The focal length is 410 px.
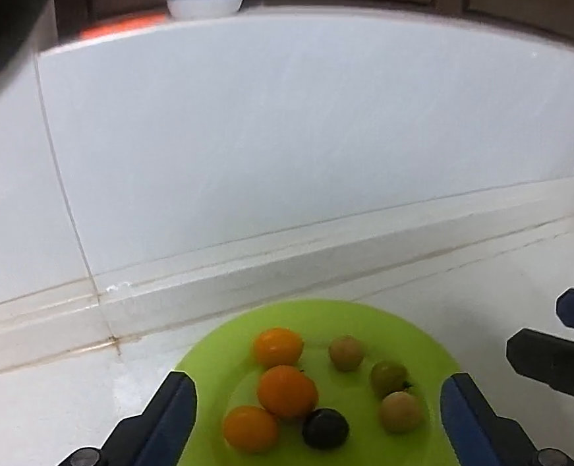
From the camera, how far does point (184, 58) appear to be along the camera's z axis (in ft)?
0.85

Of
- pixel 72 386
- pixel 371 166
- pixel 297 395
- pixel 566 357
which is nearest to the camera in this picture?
pixel 566 357

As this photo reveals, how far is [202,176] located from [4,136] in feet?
0.52

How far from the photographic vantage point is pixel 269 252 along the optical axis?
365mm

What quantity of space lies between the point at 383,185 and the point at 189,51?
0.713 feet

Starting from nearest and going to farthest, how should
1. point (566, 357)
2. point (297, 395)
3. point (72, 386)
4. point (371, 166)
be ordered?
point (566, 357) → point (297, 395) → point (72, 386) → point (371, 166)

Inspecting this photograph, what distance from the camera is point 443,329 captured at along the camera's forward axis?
0.33m

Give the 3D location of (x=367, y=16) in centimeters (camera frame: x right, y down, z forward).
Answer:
(6.1, -17.7, 29.2)

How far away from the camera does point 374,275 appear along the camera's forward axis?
404 mm

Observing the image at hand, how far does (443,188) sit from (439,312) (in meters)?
0.14

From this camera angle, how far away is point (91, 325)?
31.9 centimetres

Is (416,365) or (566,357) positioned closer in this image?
(566,357)

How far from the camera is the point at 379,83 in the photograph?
12.72 inches

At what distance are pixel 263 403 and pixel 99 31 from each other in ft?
0.94

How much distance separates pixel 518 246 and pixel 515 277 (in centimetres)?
6.9

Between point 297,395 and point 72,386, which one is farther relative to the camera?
point 72,386

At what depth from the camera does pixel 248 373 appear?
0.963ft

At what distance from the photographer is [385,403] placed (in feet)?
0.80

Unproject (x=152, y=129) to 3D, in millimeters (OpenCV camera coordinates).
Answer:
(-98, -76, 278)

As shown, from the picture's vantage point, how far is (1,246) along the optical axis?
0.882ft

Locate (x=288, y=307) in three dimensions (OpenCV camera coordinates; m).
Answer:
(0.001, 0.062, 0.337)

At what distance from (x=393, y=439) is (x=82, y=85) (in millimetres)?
322
